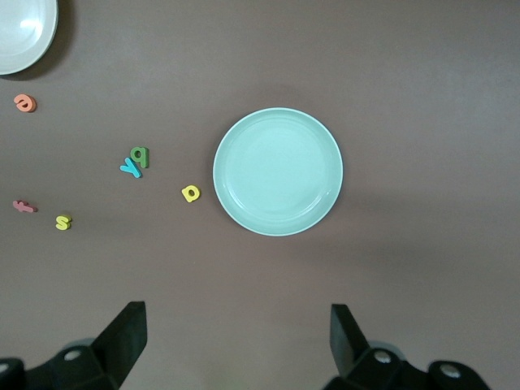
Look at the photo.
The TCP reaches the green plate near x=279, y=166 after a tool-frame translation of 4.1cm right, 6.8cm up and 34.4cm forward.
